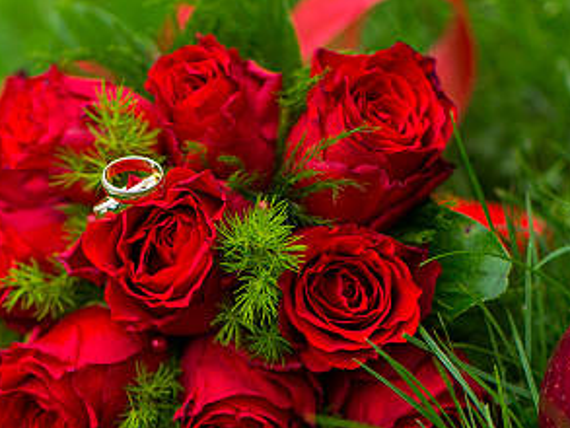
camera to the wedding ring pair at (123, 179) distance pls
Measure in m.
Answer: 0.558
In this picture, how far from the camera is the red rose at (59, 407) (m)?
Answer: 0.524
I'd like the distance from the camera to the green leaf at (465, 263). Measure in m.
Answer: 0.544
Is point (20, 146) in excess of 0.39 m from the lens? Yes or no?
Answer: yes
